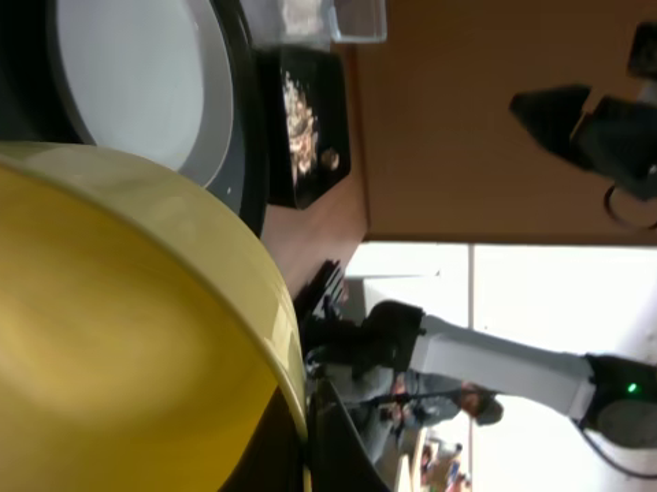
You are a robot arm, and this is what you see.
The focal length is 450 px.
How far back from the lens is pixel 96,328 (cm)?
Estimated at 14.2 cm.

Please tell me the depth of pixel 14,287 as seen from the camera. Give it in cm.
12.7 cm from the camera.

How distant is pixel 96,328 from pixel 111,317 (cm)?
That's roughly 0.6 cm.

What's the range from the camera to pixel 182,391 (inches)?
I'd say 5.8 in.

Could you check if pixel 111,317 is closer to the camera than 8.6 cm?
no

